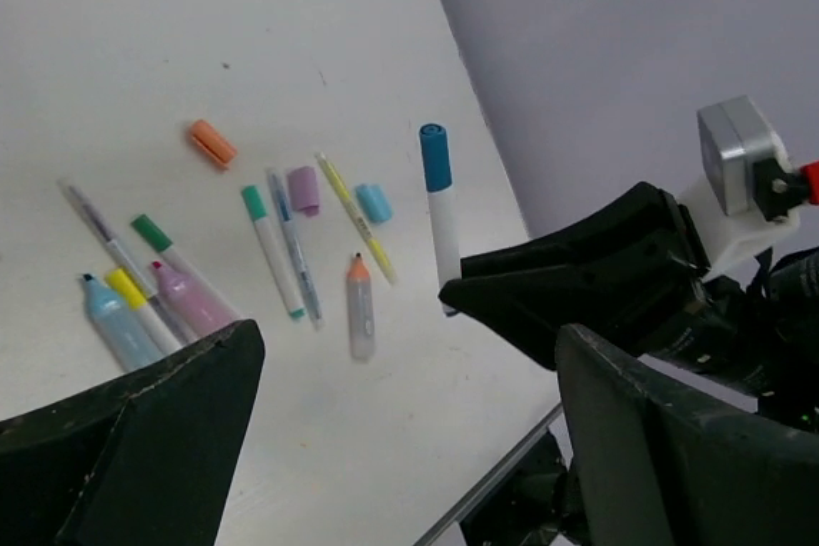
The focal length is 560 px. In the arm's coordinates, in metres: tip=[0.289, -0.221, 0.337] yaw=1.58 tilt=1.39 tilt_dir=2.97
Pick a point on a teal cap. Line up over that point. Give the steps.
Teal cap: at (252, 195)
Spot straight below the gripper: (58, 440)
Error right in the picture ≈ 0.093 m
Error up in the picture ≈ 0.215 m
Picture right, in the arm's axes = (cos(yaw), sin(yaw)) = (cos(1.58), sin(1.58)) = (-0.009, 1.000)
Picture up, in the arm's axes = (-sin(yaw), cos(yaw)) = (-1.000, -0.009)
Move = error right × picture right + error up × picture up = 0.093 × (-0.009, 1.000) + 0.215 × (-1.000, -0.009) = (-0.216, 0.091) m
New position = tip + move = (0.289, -0.221) + (-0.216, 0.091) = (0.073, -0.130) m
Distance to move = √((-0.216)² + 0.091²) = 0.234 m
Lined up before the move (within 0.02 m)? 0.234 ≥ 0.02, so no
